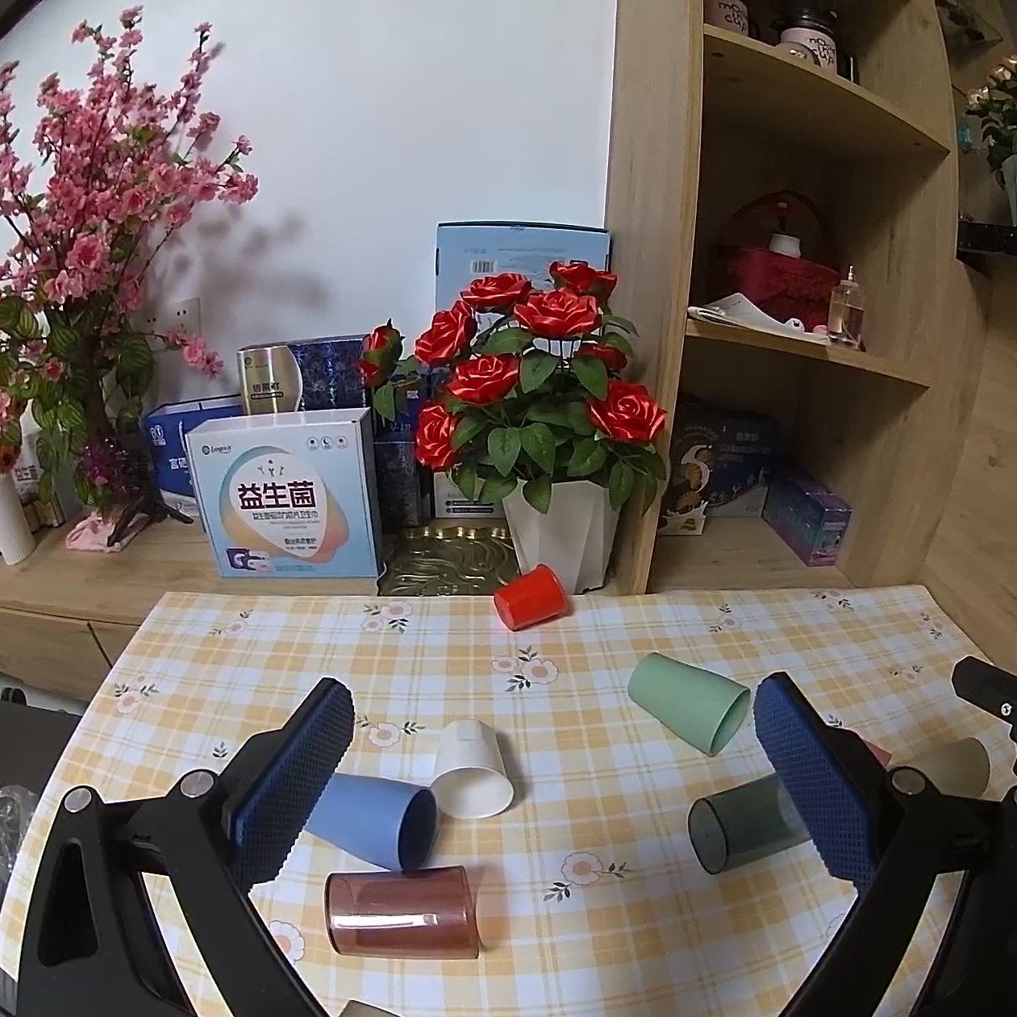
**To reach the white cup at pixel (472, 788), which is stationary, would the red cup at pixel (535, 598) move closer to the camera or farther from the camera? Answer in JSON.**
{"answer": "closer"}

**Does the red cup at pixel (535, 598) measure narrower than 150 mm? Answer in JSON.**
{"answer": true}

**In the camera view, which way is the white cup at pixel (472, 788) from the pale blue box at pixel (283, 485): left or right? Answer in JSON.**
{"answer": "right"}

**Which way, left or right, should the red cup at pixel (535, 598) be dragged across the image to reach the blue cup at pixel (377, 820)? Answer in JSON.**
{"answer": "left"}

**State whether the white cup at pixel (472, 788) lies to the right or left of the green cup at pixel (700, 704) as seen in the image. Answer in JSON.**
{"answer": "left"}

